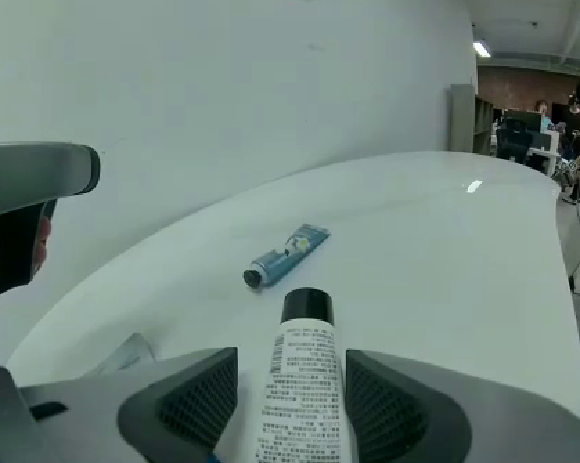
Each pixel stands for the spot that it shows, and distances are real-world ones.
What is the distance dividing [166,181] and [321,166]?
1.315ft

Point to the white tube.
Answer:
[303, 416]

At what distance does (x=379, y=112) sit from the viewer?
0.652 m

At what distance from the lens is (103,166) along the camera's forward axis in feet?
0.996

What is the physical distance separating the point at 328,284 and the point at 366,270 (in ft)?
0.121

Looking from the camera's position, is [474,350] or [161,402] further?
[474,350]

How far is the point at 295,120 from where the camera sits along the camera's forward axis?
49.6cm

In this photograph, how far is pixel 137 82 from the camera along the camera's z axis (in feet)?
0.962

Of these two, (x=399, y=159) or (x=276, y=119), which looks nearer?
(x=276, y=119)

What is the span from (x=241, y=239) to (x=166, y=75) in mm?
356

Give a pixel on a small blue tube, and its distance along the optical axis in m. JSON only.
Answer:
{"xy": [285, 253], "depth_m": 0.196}

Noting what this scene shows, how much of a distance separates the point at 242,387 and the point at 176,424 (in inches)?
2.77

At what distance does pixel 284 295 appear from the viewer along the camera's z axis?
0.171 metres

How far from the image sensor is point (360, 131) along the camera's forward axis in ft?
2.054

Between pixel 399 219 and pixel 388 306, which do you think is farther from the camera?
pixel 399 219

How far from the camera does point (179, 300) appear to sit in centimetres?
18.5

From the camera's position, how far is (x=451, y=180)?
0.343m

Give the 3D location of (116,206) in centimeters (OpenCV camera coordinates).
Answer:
(-33.0, -5.3, 33.6)

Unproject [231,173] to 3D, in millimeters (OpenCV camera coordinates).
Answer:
(-129, -130, 451)
